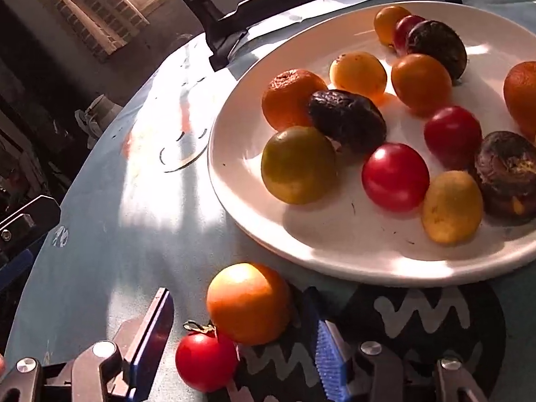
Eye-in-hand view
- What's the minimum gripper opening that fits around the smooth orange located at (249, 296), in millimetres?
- roughly 36 millimetres
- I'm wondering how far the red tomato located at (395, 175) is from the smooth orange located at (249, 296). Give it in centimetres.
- roughly 7.8 centimetres
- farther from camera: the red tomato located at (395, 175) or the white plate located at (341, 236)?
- the white plate
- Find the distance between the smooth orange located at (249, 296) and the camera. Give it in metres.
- roughly 0.112 metres
